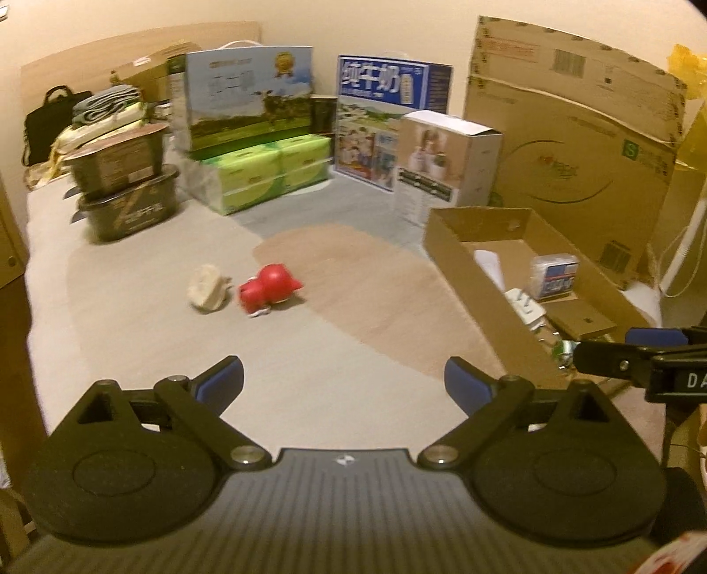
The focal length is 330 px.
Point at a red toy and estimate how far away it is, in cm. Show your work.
Position in the image: (273, 285)
Endpoints: (244, 308), (289, 272)
Size in the image = √((289 − 244)² + (308 − 272)²) = 58 px
Actual size ≈ 6.5 cm
Depth = focal length × actual size / size in the image = 330 × 6.5 / 58 = 37.0 cm
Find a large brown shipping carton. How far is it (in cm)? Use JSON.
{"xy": [587, 118], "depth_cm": 36.3}
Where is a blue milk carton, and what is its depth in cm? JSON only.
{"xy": [376, 90], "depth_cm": 56.1}
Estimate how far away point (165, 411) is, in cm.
7.8
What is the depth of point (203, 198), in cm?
57.0
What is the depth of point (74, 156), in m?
0.368
